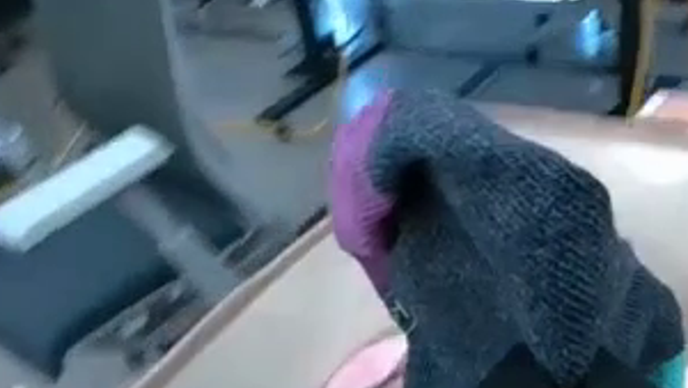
estimated depth of the grey sock at <507, 267> (m) ... 0.09
estimated depth of point <315, 152> (m) ... 2.62
estimated depth of point <106, 251> (m) ... 1.33
estimated depth of point <349, 53> (m) ... 3.18
estimated depth of point <595, 53> (m) ... 2.66
